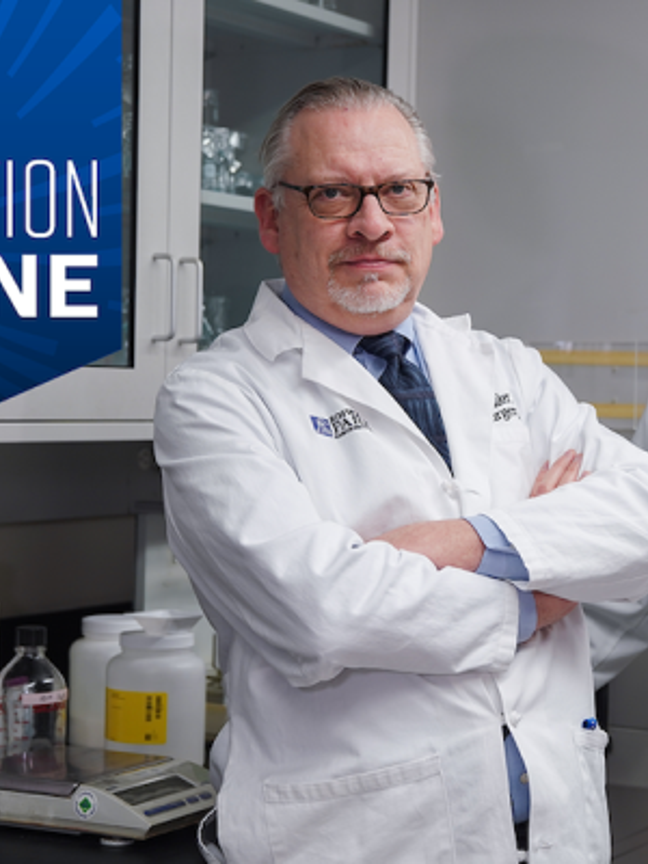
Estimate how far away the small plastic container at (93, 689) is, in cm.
196.9
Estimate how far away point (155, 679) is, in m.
1.872
